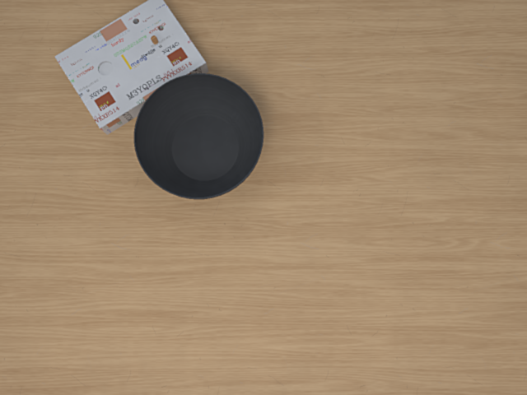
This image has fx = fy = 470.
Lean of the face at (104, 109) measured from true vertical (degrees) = 90
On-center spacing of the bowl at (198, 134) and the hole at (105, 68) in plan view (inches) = 5.2
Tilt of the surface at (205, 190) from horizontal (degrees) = 55
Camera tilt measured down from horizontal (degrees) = 81
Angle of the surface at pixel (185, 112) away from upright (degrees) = 42
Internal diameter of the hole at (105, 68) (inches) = 0.6
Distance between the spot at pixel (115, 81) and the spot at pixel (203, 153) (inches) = 4.7
